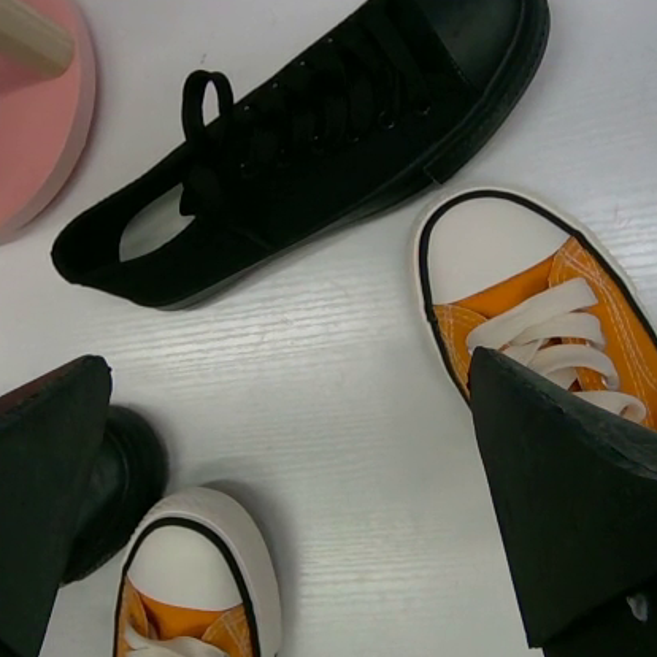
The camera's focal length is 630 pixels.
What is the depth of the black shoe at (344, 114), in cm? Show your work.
Actual span ≈ 24.4 cm
Edge pixels: (53, 255), (548, 16)
Span in the image = sqrt((548 - 53)^2 + (255 - 16)^2) = 550 px
Distance = focal length * actual span / span in the image = 630 * 24.4 / 550 = 27.9 cm
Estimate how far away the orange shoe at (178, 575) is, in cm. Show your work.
Actual span ≈ 7.3 cm
Edge pixels: (124, 575), (273, 575)
Span in the image = 273 - 124 = 149 px
Distance = focal length * actual span / span in the image = 630 * 7.3 / 149 = 30.9 cm
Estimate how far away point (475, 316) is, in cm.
25.7
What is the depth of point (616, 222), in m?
0.288
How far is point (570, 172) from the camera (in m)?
0.295
